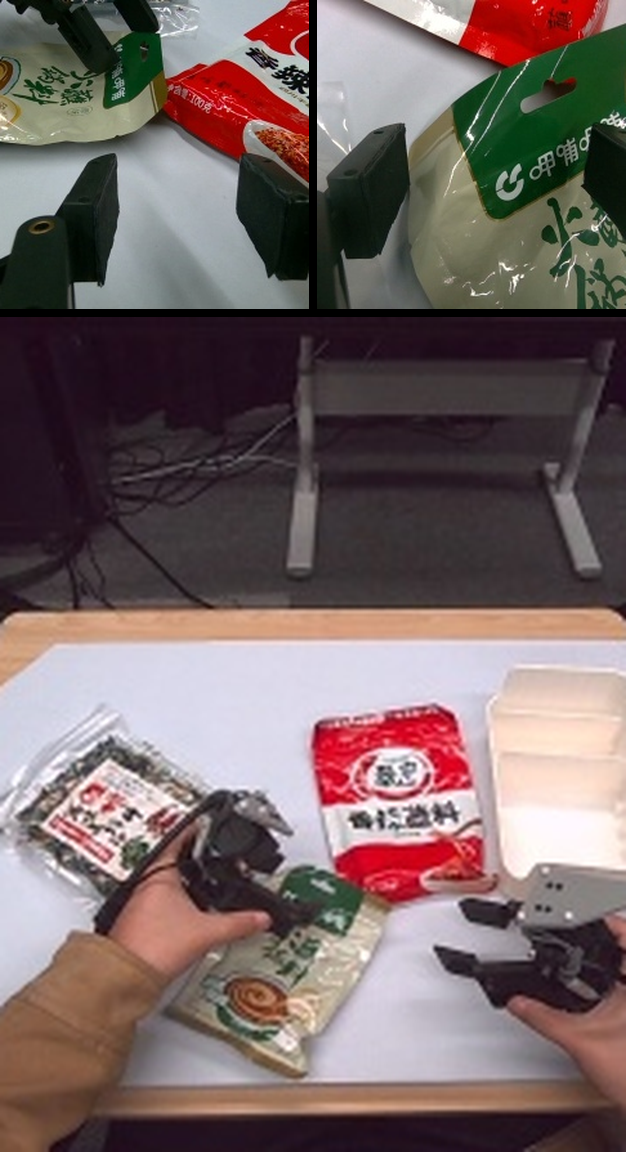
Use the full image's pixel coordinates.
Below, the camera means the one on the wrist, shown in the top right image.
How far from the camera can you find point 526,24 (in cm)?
11.4

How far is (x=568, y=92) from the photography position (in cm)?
10.0

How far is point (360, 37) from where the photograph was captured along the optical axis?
0.404 ft

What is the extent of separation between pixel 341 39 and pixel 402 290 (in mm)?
105

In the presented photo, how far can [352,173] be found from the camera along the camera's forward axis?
0.069 metres

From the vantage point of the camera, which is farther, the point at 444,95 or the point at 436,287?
the point at 444,95

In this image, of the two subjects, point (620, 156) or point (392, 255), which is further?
point (392, 255)

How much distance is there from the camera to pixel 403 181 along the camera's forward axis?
9.3 cm

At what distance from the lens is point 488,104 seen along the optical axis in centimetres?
9.1

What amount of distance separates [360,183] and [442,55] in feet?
0.266

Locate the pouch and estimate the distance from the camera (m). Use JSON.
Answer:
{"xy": [541, 226], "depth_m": 0.105}

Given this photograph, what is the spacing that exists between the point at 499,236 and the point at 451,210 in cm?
2.0

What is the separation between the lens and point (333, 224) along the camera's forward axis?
0.211ft

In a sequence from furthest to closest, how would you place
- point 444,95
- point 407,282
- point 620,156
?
point 444,95 → point 407,282 → point 620,156

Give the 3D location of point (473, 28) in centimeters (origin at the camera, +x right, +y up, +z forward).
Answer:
(0.1, 5.4, 12.0)

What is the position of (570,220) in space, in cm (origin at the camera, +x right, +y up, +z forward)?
(3.9, -2.6, 10.9)

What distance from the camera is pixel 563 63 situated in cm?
9.4

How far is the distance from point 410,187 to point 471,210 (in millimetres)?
22
